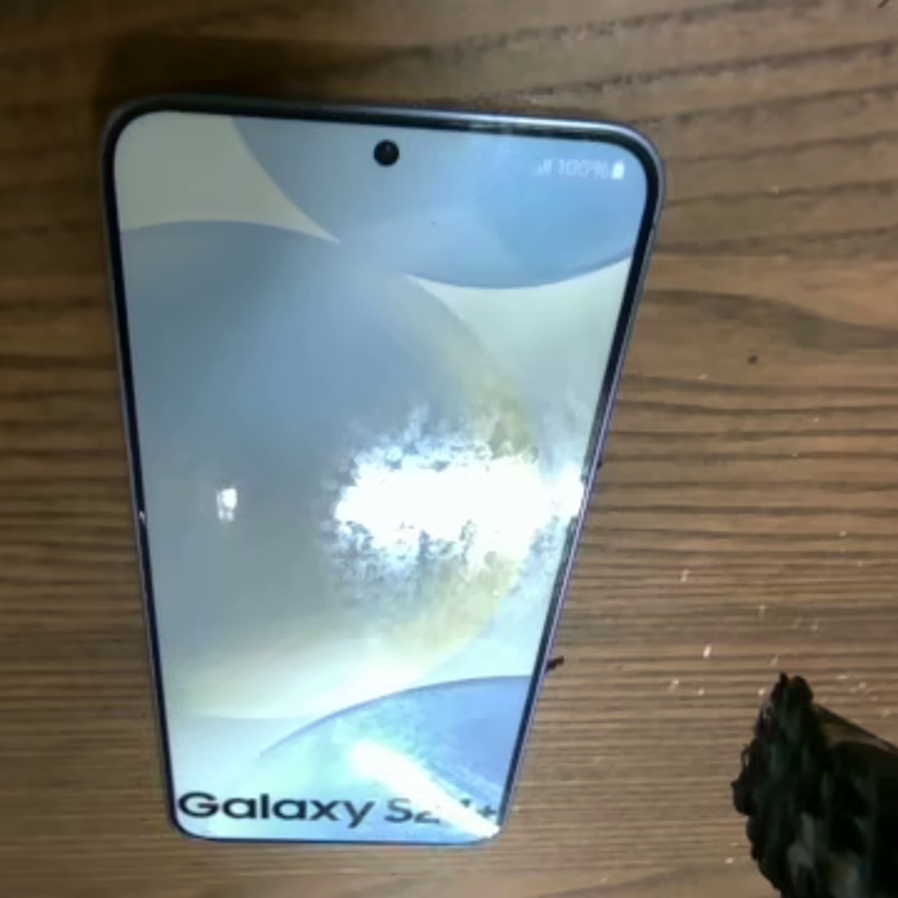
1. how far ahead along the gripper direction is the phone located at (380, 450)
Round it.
0.05m
